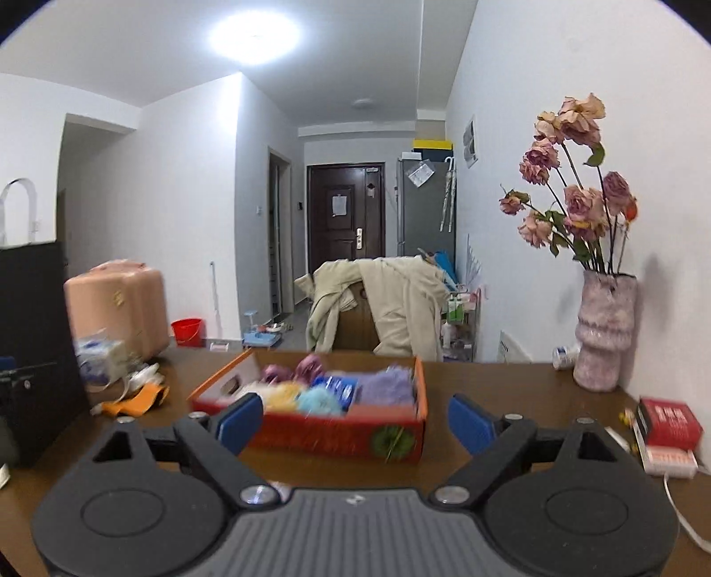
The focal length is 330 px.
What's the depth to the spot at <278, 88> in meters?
The depth is 2.89 m.

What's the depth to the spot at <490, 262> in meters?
The depth is 1.80 m.

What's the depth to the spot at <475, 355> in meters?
The depth is 2.12 m.

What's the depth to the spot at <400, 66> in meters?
The depth is 2.46 m.

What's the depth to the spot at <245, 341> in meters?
The depth is 3.02 m.

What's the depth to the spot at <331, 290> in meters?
The depth is 1.27 m.

